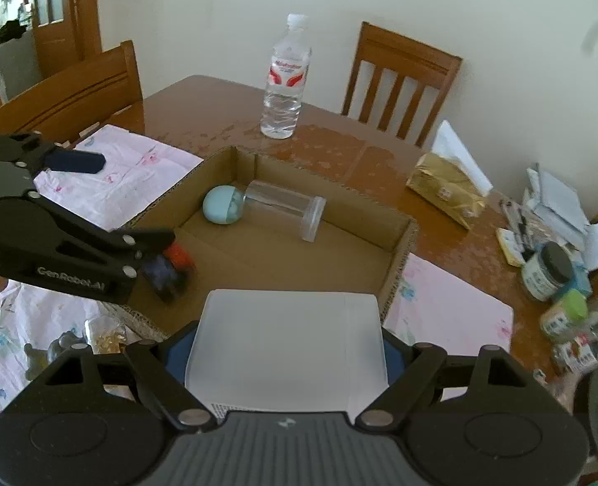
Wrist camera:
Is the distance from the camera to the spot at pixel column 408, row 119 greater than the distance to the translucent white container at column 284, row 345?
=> yes
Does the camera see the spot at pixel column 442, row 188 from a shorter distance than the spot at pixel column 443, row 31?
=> yes
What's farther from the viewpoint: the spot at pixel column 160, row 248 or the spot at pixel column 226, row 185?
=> the spot at pixel column 226, row 185
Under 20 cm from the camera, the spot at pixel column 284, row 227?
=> no
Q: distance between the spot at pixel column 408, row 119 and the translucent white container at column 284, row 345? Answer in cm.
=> 118.0 cm
